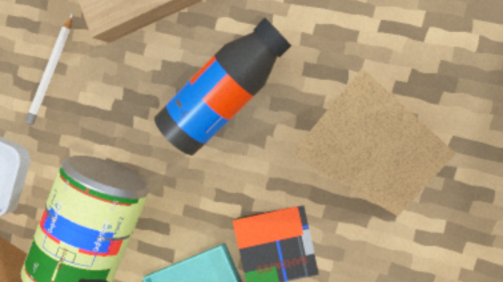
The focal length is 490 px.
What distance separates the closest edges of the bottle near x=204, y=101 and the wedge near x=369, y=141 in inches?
2.3
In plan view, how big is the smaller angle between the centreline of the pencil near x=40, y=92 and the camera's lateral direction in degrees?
63
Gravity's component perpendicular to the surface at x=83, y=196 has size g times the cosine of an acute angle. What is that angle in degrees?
9
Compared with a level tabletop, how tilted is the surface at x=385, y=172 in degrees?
51
